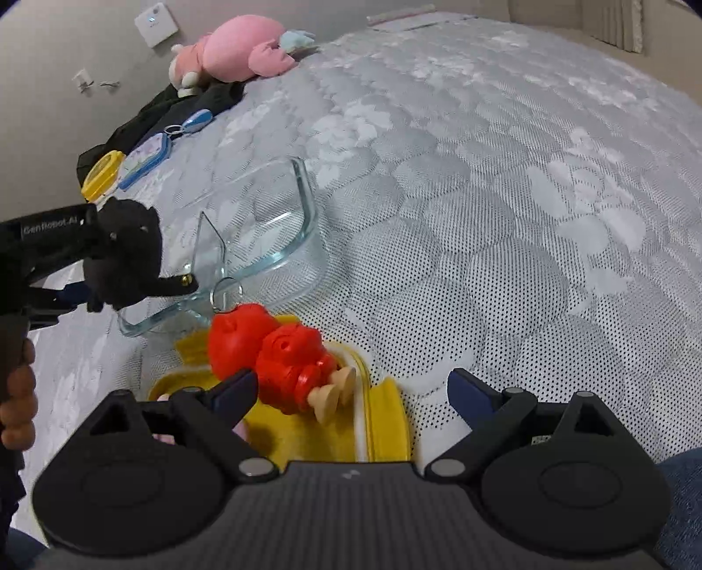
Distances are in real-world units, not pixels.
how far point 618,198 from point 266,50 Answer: 87.7 cm
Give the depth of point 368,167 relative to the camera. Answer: 31.5 cm
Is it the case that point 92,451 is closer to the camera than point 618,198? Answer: yes
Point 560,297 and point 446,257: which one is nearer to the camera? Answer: point 560,297
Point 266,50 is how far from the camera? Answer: 67.7 cm
